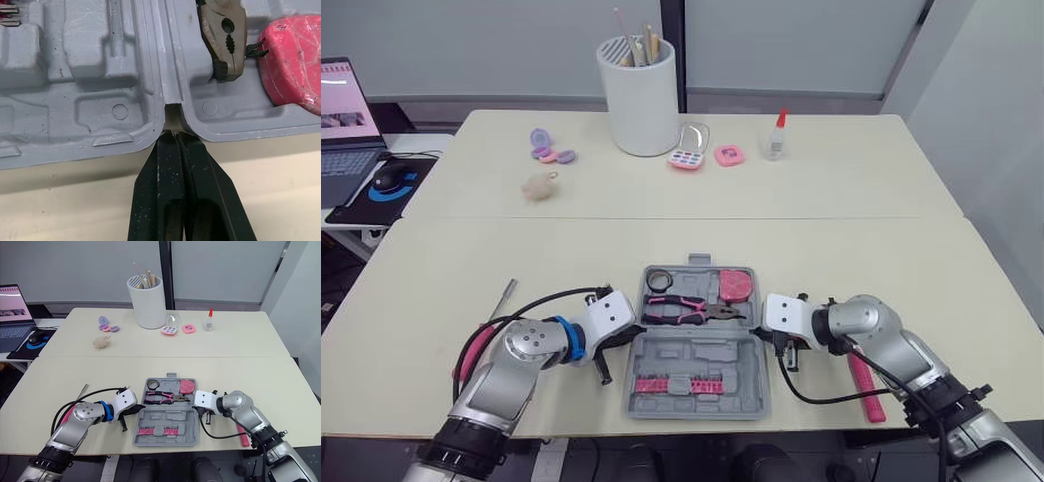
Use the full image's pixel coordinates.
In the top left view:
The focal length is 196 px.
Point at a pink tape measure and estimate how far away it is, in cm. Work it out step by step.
Pixel: (293, 53)
Edges: (289, 16), (289, 103)
Apparent size = 103 - 16 = 87 px
Physical size ≈ 4.6 cm
Distance = focal length × physical size / apparent size = 196 × 4.6 / 87 = 10.4 cm
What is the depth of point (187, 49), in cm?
9.3
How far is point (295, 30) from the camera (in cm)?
10.0
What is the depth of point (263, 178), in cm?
10.4
